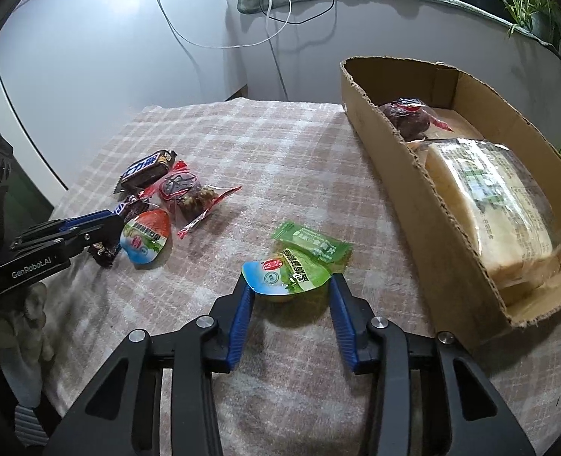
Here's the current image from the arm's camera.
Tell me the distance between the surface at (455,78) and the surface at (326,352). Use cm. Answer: 31.7
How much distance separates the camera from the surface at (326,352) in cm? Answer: 10.6
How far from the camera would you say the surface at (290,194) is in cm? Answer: 17.1
